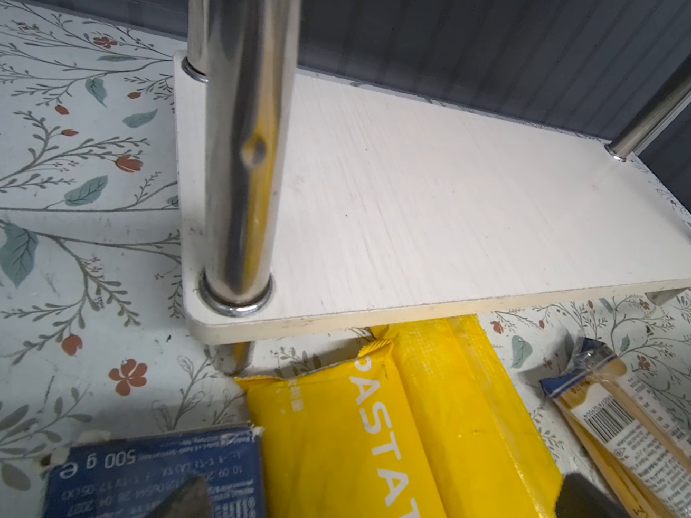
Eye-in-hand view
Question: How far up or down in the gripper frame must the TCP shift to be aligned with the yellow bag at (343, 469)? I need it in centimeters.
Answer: down 5.5cm

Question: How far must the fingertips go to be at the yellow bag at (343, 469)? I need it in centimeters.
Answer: 7.6cm

